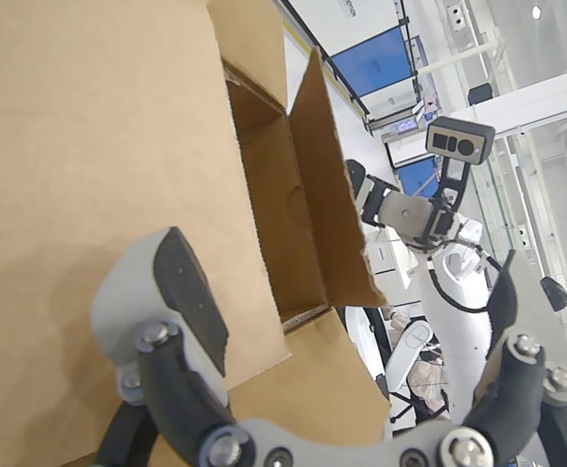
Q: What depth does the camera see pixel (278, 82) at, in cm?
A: 36.5
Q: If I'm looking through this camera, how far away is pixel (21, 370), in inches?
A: 4.3
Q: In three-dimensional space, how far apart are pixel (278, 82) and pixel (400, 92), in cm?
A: 503.0
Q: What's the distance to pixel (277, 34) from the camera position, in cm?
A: 37.1
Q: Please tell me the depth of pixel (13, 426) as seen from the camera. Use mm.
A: 104
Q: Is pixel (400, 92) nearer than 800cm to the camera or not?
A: Yes.
